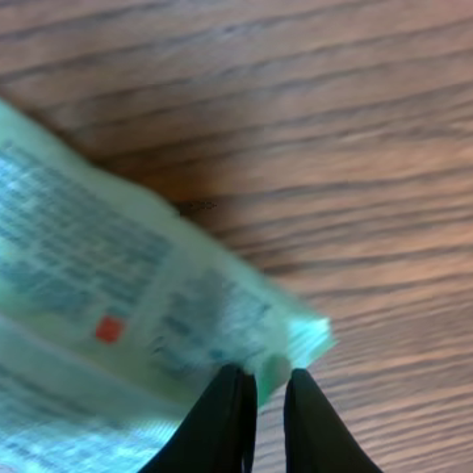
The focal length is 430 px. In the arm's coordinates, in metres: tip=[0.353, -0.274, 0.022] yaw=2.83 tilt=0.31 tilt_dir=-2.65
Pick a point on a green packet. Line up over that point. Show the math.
Green packet: at (51, 310)
Where the gripper would land: (249, 356)
Gap right in the image ~ -0.044 m
Gap up in the image ~ 0.017 m
Image right, in the arm's axes = (cos(yaw), sin(yaw)) = (cos(2.83), sin(2.83)) = (-0.952, 0.307)
Image up, in the arm's axes = (-sin(yaw), cos(yaw)) = (-0.307, -0.952)
Move = gap right * image right + gap up * image up = -0.044 * (-0.952, 0.307) + 0.017 * (-0.307, -0.952) = (0.037, -0.030) m
Target = tip + move = (0.353, -0.274) + (0.037, -0.030) = (0.390, -0.304) m
Distance to move = sqrt(0.037**2 + (-0.030)**2) = 0.048 m
Already lined up (within 0.02 m)? 0.048 >= 0.02, so no
